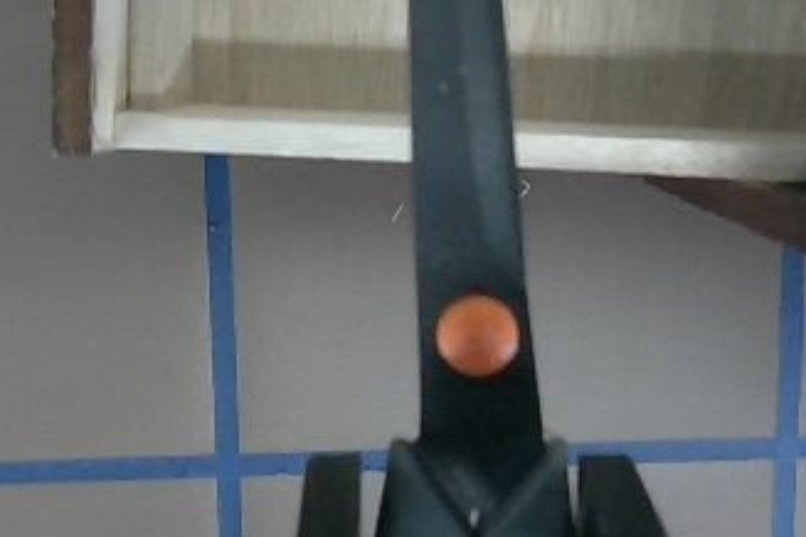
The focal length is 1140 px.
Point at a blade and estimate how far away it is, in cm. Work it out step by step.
Position in the image: (484, 419)
Endpoints: (412, 76), (506, 73)
Span in pixels = sqrt((506 - 412)^2 + (76 - 73)^2) = 94 px
True span ≈ 1.2 cm
Depth = focal length * true span / span in pixels = 1140 * 1.2 / 94 = 14.6 cm
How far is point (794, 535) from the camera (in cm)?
48.9
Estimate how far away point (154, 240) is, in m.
0.457
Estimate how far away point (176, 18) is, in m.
0.312
